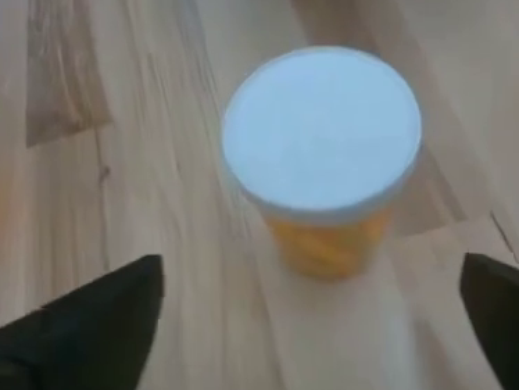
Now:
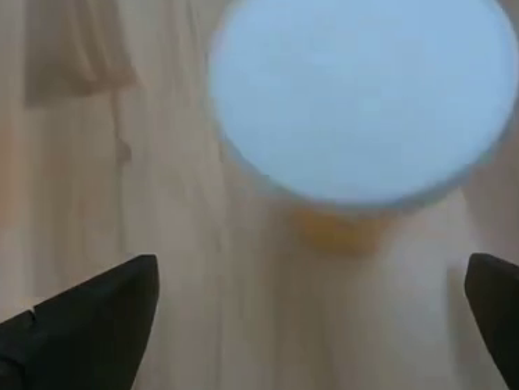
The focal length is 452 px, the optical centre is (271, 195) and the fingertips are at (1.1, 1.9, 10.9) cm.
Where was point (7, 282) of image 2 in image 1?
[11, 291]
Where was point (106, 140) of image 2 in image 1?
[91, 165]
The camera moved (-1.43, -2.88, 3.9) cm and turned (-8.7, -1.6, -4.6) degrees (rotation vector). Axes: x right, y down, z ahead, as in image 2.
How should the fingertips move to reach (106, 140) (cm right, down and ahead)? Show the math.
Same point in image 1: (91, 165)
Lens distortion: small
Without the rotation = (91, 165) rotated by (8.7, 1.6, 4.6) degrees = (107, 81)
Disparity in y = 81 - 140 = -59 px
Pixels from centre = 81 - 195 = -114 px
Depth = (focal length * move down - pixels from centre * move ahead) / disparity = (452 * (-2.88) - (-114) * 3.9) / (-59) = (-1301.76 - (-444.6)) / (-59) = -857.16 / (-59) = 14.5 cm
Right of the camera = (x - centre x) * depth / focal length = (106 - 271) * 14.5 / 452 = -5.3 cm
Down from the camera = (y - centre y) * depth / focal length = (140 - 195) * 14.5 / 452 = -1.8 cm
Offset = (right, down, depth) - fingertips = (-5.3, -1.8, 14.5) - (1.1, 1.9, 10.9) = (-6.4, -3.7, 3.6) cm
Between the fingers? no
